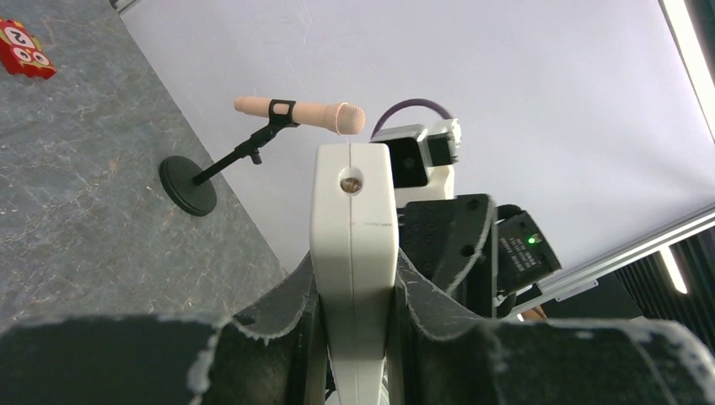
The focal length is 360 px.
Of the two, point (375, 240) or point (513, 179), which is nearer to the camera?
point (375, 240)

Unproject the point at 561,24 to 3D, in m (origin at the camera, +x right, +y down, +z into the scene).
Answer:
(0.402, -0.361, 0.730)

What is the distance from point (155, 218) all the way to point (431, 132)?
44.6 cm

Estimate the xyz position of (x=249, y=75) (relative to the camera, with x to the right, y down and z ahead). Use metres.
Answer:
(-0.246, -0.276, 0.785)

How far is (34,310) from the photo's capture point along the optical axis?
12.89 inches

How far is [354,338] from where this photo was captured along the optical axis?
107 millimetres

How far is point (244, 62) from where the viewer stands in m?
0.779

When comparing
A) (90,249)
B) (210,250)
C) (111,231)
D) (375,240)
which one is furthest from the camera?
(210,250)

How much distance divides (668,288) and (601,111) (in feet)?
9.308

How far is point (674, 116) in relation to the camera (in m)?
0.760

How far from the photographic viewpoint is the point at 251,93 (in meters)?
0.793

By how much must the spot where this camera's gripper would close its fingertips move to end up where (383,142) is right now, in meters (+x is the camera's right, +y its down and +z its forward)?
(0.017, -0.064, 0.117)

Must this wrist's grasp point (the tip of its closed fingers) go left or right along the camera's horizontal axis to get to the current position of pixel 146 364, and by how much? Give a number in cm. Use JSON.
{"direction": "left", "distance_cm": 1.7}

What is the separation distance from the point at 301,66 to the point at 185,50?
255mm

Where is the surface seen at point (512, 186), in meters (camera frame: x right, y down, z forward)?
(0.333, -0.037, 0.810)

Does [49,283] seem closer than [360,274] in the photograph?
No

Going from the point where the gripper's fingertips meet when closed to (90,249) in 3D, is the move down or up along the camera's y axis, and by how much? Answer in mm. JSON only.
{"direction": "down", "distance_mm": 33}

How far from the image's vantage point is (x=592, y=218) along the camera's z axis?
0.819 metres

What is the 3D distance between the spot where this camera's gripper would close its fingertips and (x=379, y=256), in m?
0.068

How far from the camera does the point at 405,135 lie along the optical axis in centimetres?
26.0

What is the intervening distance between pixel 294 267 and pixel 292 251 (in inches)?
1.51

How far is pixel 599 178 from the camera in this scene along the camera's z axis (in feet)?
2.614

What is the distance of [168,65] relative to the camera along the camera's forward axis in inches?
31.01

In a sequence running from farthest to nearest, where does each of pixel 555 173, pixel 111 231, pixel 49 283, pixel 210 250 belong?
pixel 555 173 > pixel 210 250 > pixel 111 231 > pixel 49 283

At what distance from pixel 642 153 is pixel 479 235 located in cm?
79.5

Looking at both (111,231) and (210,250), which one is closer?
(111,231)

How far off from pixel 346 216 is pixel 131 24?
0.934 metres
